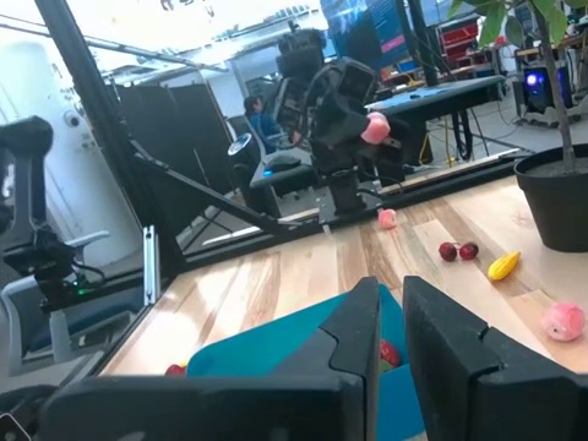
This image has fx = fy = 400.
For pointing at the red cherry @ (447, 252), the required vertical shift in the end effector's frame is down.
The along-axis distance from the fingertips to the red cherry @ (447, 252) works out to 14.6 inches.
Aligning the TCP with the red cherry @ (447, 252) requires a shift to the right.
